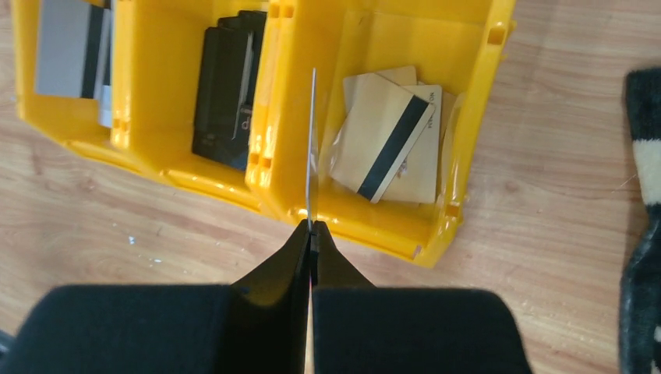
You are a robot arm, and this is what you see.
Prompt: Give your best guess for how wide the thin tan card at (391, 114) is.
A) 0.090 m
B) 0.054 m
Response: B)

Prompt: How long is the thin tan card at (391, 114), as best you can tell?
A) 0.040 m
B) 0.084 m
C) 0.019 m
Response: B)

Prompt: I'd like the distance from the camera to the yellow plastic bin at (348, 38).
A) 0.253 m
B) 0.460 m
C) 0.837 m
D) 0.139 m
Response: A)

